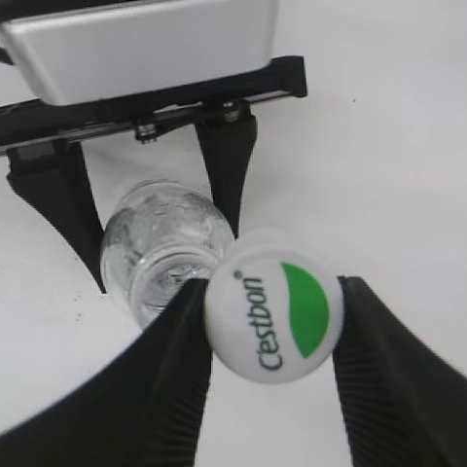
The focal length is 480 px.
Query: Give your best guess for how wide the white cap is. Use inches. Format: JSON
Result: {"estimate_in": 1.2}
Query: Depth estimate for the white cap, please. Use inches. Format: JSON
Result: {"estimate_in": 4.1}
